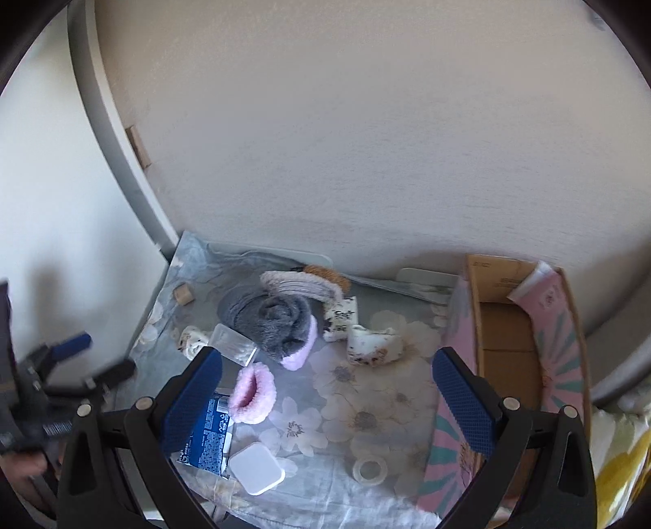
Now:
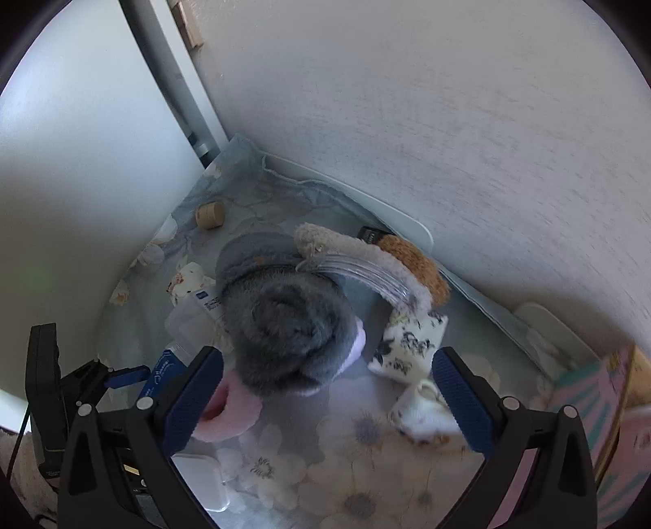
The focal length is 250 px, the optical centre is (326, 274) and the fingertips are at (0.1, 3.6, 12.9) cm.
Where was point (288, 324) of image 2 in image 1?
[280, 313]
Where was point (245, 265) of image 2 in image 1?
[242, 302]
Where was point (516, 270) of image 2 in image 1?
[383, 256]
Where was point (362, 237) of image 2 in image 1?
[294, 270]
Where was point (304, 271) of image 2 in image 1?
[273, 294]
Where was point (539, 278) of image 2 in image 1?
[397, 253]
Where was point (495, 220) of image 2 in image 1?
[359, 236]
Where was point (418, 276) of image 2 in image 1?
[329, 279]
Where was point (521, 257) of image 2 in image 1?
[380, 248]
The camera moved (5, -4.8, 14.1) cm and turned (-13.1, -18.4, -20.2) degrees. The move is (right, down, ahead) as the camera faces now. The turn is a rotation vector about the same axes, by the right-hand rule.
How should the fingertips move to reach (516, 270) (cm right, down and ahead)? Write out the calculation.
Match in image 1: (383, 256)
Lens distortion: significant, but it mostly cancels in the depth
With the camera's turn undone = (383, 256) rotated by (13.1, 18.4, 20.2) degrees = (495, 231)
Shift in y = 231 − 270 = -39 px
Pixels from centre = 231 − 274 = -43 px
Depth = (focal length × move down − pixels from centre × move ahead) / shift = (250 × (-4.8) − (-43) × 14.1) / (-39) = (-1200 − (-606.3)) / (-39) = -593.7 / (-39) = 15.2 cm
Right of the camera ≈ 14.7 cm
Down from the camera ≈ -0.3 cm
Offset = (right, down, depth) − fingertips = (14.7, -0.3, 15.2) − (0.1, 3.6, 12.9) = (14.6, -3.9, 2.3) cm
Would the fingertips close on that exact spot? no
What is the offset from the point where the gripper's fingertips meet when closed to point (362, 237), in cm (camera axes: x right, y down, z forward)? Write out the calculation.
Match in image 1: (294, 270)
Lens distortion: too large to triangulate
Estimated depth ≈ 23.1 cm
Right of the camera = (x − centre x) × depth / focal length = (362 − 326) × 23.1 / 250 = 3.3 cm
Down from the camera = (y − centre y) × depth / focal length = (237 − 274) × 23.1 / 250 = -3.4 cm
Offset = (right, down, depth) − fingertips = (3.3, -3.4, 23.1) − (0.1, 3.6, 12.9) = (3.2, -7.0, 10.2) cm
Would the fingertips close on that exact spot? no
